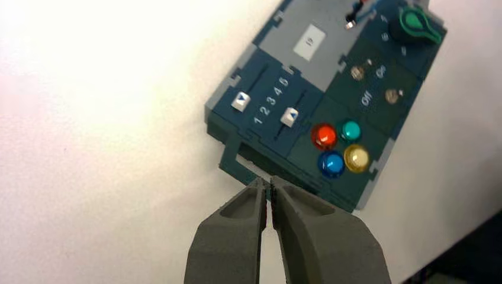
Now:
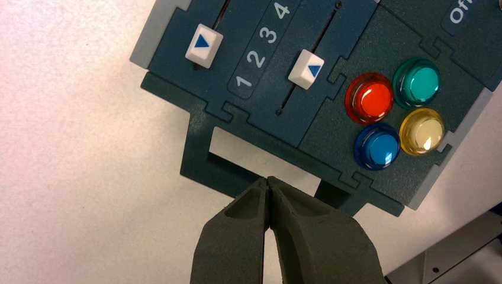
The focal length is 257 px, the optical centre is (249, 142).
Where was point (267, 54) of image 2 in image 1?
[270, 109]
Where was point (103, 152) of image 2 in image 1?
[159, 172]
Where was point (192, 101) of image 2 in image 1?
[231, 127]
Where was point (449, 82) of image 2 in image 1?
[367, 132]
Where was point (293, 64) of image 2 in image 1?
[283, 113]
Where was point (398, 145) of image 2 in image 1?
[344, 163]
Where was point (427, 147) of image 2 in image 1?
[361, 166]
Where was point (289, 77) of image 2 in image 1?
[281, 119]
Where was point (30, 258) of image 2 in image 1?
[85, 249]
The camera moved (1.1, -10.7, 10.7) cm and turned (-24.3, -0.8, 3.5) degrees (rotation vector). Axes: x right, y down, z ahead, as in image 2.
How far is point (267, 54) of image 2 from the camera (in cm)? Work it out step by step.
Match in image 1: (270, 109)
Lens distortion: small
With the camera's turn undone = (270, 109) rotated by (24.3, 0.8, -3.5) degrees = (271, -18)
Parallax in y = -18 - 54 = -72 px
Pixels from centre = -18 - 142 = -160 px
Depth = (focal length · move down - pixels from centre · move ahead) / parallax = (257 · (-10.7) - (-160) · 10.7) / (-72) = (-2749.9 - (-1712)) / (-72) = -1037.9 / (-72) = 14.4 cm
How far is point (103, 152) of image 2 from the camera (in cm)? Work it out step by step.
Match in image 1: (159, 172)
Lens distortion: small
With the camera's turn undone = (159, 172) rotated by (24.3, 0.8, -3.5) degrees = (158, 66)
Parallax in y = 66 - 152 = -86 px
Pixels from centre = 66 - 142 = -76 px
Depth = (focal length · move down - pixels from centre · move ahead) / parallax = (257 · (-10.7) - (-76) · 10.7) / (-86) = (-2749.9 - (-813.2)) / (-86) = -1936.7 / (-86) = 22.5 cm
